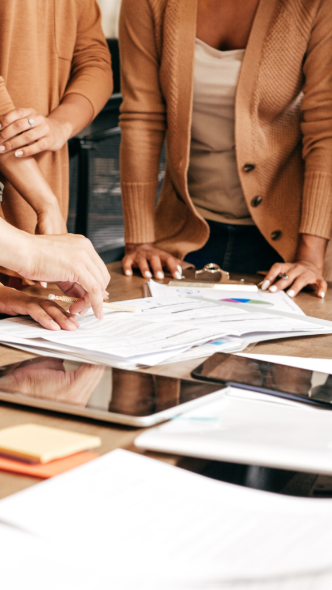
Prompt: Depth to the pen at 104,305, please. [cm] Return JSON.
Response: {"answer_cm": 98.1}

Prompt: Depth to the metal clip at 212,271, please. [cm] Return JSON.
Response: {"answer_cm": 133.8}

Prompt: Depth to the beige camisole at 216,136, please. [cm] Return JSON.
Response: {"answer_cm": 147.2}

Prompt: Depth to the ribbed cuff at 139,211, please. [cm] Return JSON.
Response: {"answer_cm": 149.6}

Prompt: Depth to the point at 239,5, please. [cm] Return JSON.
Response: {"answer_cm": 144.8}

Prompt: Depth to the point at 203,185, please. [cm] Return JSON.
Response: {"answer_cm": 151.4}

